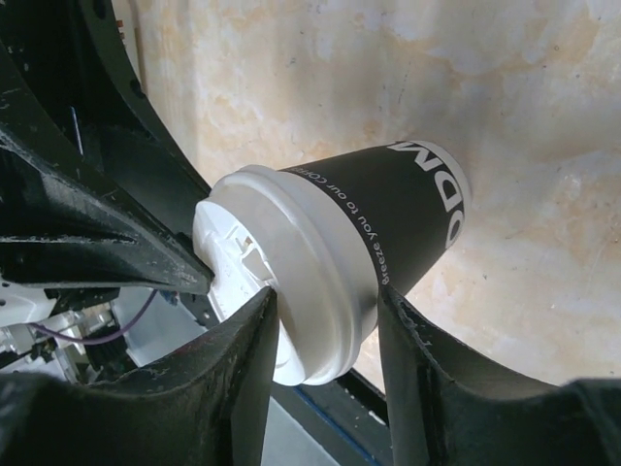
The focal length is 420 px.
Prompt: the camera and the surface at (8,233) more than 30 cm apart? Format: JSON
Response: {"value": false}

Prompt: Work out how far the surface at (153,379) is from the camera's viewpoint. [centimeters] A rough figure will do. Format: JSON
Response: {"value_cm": 7}

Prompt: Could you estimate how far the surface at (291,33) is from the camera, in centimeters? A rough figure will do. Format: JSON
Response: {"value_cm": 26}

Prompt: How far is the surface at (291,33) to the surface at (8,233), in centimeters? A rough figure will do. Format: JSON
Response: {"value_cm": 19}

